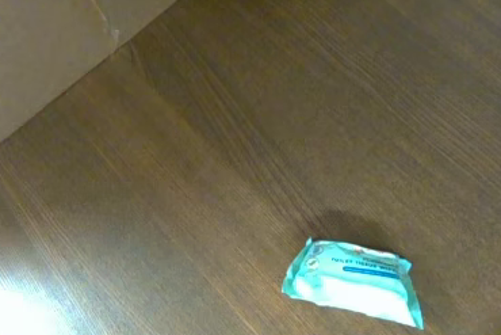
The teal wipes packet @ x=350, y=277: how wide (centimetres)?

5.7 centimetres.

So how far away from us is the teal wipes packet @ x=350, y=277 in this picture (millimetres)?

388 millimetres.

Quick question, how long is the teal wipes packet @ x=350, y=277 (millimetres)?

112 millimetres.

